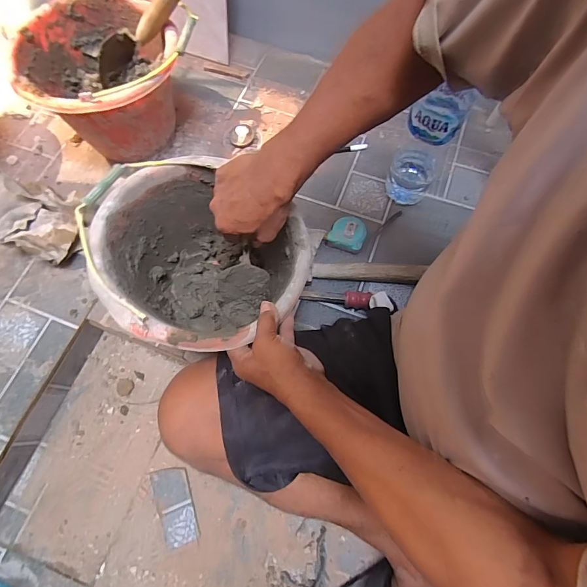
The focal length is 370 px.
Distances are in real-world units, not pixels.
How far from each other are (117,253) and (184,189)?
14.1cm

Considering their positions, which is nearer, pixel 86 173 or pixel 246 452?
pixel 246 452

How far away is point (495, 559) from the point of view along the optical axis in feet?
0.855

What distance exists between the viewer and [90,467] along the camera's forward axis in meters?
0.653

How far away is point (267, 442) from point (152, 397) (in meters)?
0.321

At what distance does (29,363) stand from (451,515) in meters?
0.676

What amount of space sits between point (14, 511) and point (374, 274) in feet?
2.459

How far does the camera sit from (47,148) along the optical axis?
31.87 inches

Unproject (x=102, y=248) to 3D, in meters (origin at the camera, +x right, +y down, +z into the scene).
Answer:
(-0.257, -0.060, 0.498)

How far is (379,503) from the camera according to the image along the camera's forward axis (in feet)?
1.050

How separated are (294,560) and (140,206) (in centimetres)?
61.5

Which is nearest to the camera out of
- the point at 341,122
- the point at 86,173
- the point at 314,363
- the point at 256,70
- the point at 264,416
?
the point at 341,122

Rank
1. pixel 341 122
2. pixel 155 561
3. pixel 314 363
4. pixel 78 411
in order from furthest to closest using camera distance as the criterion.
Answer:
1. pixel 78 411
2. pixel 155 561
3. pixel 314 363
4. pixel 341 122

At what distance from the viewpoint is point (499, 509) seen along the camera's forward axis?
29.5cm

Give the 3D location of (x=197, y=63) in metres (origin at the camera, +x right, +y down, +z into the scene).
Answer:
(-0.228, -0.549, 0.880)

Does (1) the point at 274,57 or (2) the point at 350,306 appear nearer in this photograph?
(2) the point at 350,306

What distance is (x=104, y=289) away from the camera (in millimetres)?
462

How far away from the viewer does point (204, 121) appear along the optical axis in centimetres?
82.1

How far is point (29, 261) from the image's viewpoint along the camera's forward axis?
699 mm

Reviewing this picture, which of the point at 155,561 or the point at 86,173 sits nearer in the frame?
the point at 155,561

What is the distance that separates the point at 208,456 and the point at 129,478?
26.2cm

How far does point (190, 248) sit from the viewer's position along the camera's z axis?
676 mm

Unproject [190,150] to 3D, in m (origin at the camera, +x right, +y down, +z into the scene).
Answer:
(-0.221, -0.308, 0.793)
